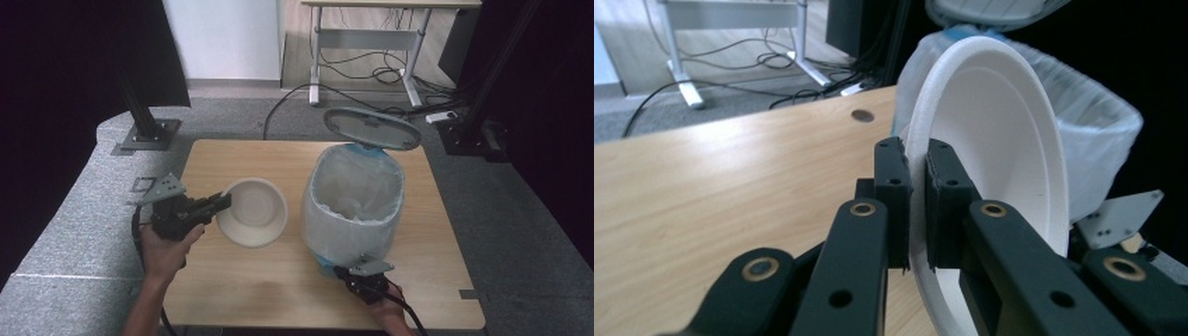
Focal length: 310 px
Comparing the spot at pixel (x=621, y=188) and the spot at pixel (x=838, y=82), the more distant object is the spot at pixel (x=838, y=82).
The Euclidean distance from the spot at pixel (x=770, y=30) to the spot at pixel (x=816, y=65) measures 0.5 meters.
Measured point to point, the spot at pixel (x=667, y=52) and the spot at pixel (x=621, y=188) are 1.9 meters apart.
